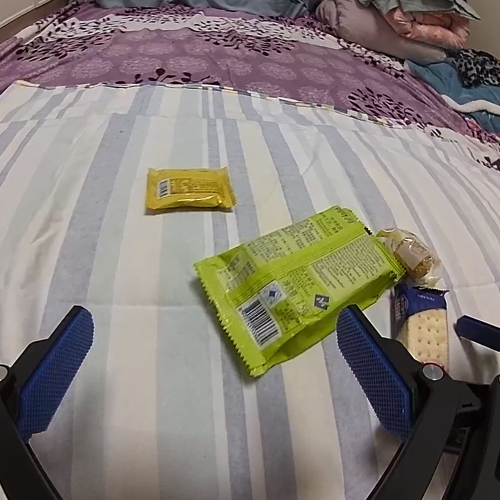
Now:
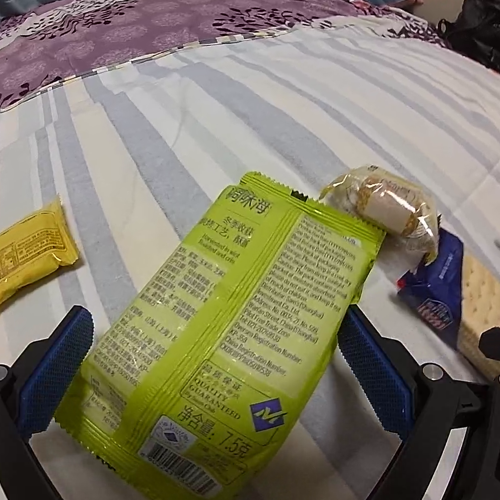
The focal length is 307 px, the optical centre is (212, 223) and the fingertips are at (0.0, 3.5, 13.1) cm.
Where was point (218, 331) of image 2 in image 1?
[312, 258]
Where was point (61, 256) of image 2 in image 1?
[222, 200]
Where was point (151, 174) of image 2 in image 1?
[286, 183]
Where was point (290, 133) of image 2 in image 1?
[374, 198]
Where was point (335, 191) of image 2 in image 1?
[385, 235]
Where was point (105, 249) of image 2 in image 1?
[248, 210]
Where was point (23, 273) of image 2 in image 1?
[193, 198]
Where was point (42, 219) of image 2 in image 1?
[213, 175]
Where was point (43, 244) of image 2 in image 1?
[212, 189]
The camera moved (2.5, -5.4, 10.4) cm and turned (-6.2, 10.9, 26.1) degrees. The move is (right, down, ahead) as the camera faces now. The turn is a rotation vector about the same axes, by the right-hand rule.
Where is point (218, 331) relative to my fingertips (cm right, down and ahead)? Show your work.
Match in image 1: (312, 258)
Lens distortion: small
Without the rotation = (312, 258) rotated by (6.2, -10.9, -26.1) degrees = (250, 192)
Parallax in y = 192 − 331 = -139 px
Pixels from centre = 192 − 223 = -31 px
Depth = (focal length × move down − pixels from centre × move ahead) ÷ parallax = (307 × (-5.4) − (-31) × 10.4) ÷ (-139) = (-1657.8 − (-322.4)) ÷ (-139) = -1335.4 ÷ (-139) = 9.6 cm
Right of the camera = (x − centre x) × depth ÷ focal length = (218 − 212) × 9.6 ÷ 307 = 0.2 cm
Down from the camera = (y − centre y) × depth ÷ focal length = (331 − 223) × 9.6 ÷ 307 = 3.4 cm
Offset = (right, down, depth) − fingertips = (0.2, 3.4, 9.6) − (0.0, 3.5, 13.1) = (0.2, -0.1, -3.5) cm
Between the fingers? maybe
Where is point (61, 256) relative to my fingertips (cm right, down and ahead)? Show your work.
Match in image 1: (222, 200)
Lens distortion: too large to triangulate
Estimated depth ≈ 14.5 cm
Right of the camera ≈ -7.8 cm
Down from the camera ≈ 1.7 cm
Offset = (right, down, depth) − fingertips = (-7.8, 1.7, 14.5) − (0.0, 3.5, 13.1) = (-7.8, -1.8, 1.4) cm
Between the fingers? no
